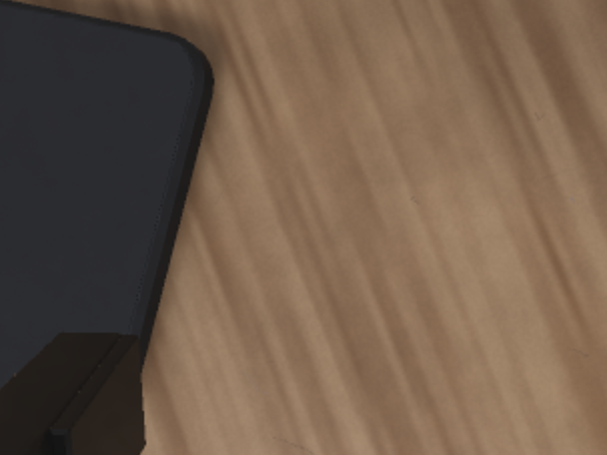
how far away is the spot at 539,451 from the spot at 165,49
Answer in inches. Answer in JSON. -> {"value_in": 4.5}
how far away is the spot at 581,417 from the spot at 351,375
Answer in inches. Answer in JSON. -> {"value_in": 1.9}
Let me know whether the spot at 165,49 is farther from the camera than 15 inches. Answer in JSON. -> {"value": false}
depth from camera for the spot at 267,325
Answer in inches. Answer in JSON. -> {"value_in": 7.5}
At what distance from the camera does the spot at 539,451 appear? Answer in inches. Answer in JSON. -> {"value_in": 6.7}
